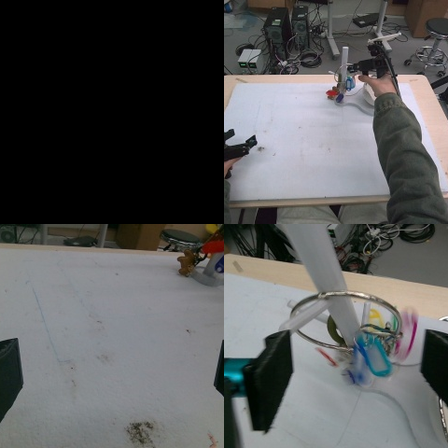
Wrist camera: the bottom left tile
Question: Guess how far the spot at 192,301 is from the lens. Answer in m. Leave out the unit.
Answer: 0.34

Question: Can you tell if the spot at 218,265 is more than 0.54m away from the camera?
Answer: No.

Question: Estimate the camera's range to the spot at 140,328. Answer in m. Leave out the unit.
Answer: 0.25

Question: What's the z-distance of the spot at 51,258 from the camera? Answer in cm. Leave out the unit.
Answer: 34

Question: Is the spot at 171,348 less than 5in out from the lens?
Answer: No.

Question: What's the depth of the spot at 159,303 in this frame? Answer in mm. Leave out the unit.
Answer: 303

